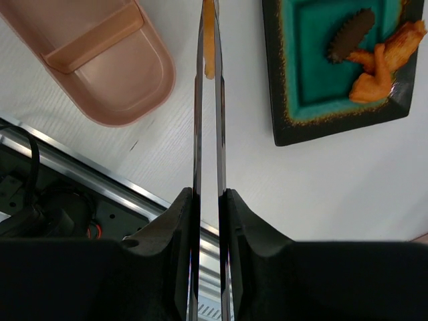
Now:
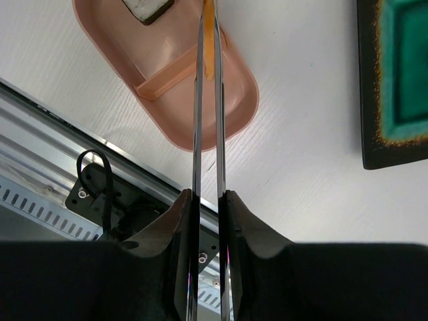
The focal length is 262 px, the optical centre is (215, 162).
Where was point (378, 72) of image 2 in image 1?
[282, 58]
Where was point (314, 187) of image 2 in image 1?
[235, 165]
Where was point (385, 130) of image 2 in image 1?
[291, 111]
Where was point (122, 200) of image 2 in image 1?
[36, 183]
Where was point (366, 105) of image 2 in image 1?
[274, 87]
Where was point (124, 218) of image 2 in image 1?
[38, 202]
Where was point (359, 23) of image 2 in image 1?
[264, 12]
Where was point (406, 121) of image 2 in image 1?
[308, 104]
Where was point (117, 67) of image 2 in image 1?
[21, 32]
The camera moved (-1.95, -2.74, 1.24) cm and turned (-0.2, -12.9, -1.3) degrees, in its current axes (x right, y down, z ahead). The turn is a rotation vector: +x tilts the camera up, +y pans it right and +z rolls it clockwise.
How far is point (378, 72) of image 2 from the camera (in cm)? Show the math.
Match in image 1: (282, 58)
Lens distortion: small
With the camera's turn undone = (282, 58) rotated by (0.2, 12.9, 1.3) degrees = (353, 50)
Parallax in x = 353 - 378 = -25 px
Pixels from centre = 353 - 215 = 138 px
Depth = (focal length * move right - pixels from centre * move ahead) / parallax = (262 * (-1.95) - 138 * 1.24) / (-25) = (-510.9 - 171.12) / (-25) = -682.02 / (-25) = 27.3 cm
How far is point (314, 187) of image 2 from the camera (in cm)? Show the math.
Match in image 1: (235, 165)
Lens distortion: small
With the camera's turn undone = (235, 165) rotated by (0.2, 12.9, 1.3) degrees = (296, 165)
Parallax in y = 165 - 187 = -22 px
Pixels from centre = 165 - 162 = 3 px
Depth = (focal length * move down - pixels from centre * move ahead) / parallax = (262 * (-2.74) - 3 * 1.24) / (-22) = (-717.88 - 3.72) / (-22) = -721.6 / (-22) = 32.8 cm
